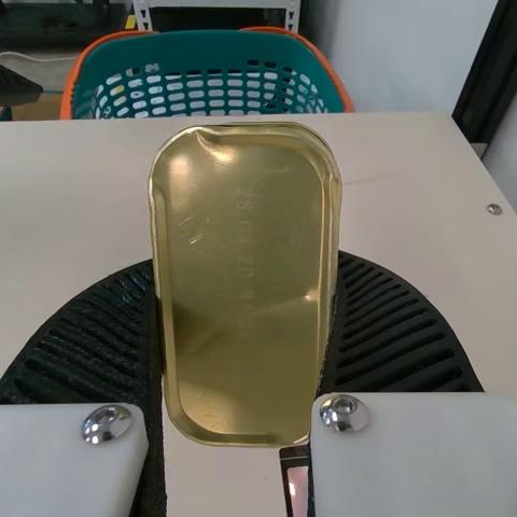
<question>Estimate the physical length of the gold can from the picture.</question>
<answer>About 0.082 m</answer>
